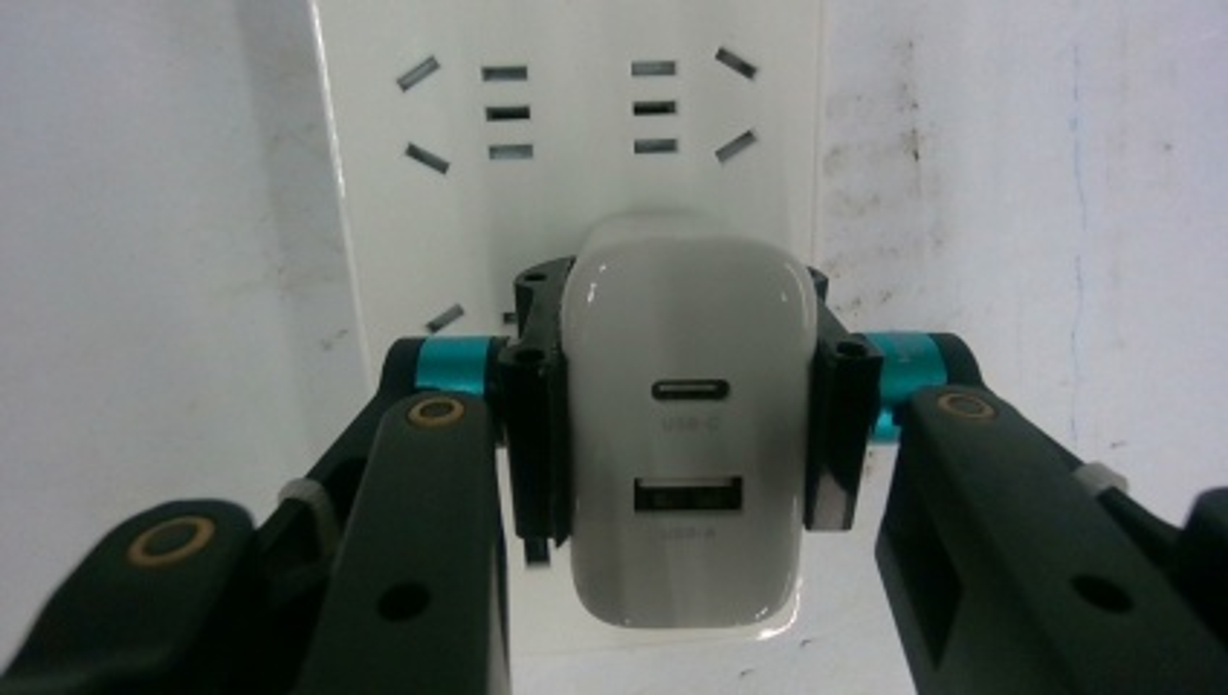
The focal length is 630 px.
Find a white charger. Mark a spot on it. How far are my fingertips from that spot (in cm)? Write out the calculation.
Where the fingertips would meet: pixel (663, 383), depth: about 11.2 cm
White charger: pixel (687, 296), depth: about 8.3 cm
Ahead = object depth - fingertip depth = 8.3 - 11.2 = -2.9 cm
Right of the fingertips: about 0.1 cm
Down from the fingertips: about -1.3 cm
Total distance = sqrt(ahead^2 + right^2 + down^2) = sqrt((-2.9)^2 + 0.1^2 + (-1.3)^2) = 3.2 cm
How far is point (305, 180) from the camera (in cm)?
13.5
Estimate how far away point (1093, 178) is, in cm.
14.8
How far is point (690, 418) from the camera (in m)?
0.085
